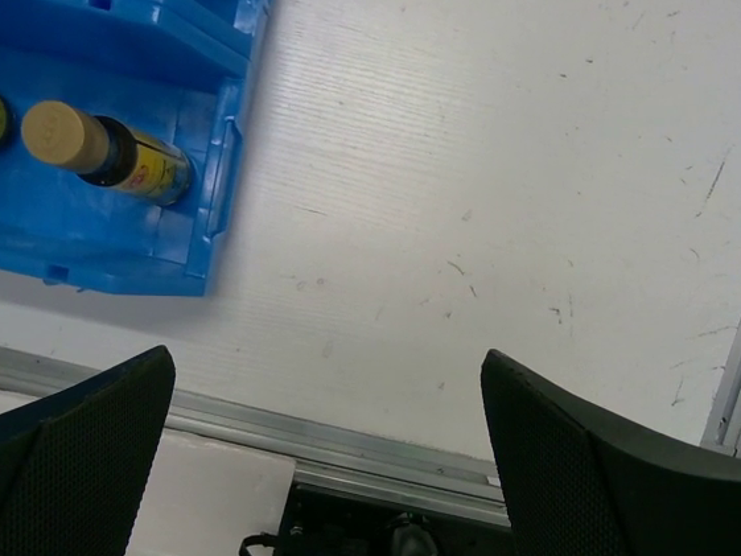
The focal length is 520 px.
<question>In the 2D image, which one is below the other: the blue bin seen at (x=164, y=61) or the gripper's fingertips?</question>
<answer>the gripper's fingertips</answer>
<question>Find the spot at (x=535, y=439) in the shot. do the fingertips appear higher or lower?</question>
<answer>higher</answer>
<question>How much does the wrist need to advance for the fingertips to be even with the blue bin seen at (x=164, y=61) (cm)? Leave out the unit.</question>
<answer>23.0</answer>
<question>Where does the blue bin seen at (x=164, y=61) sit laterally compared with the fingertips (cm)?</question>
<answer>10.7 to the left</answer>
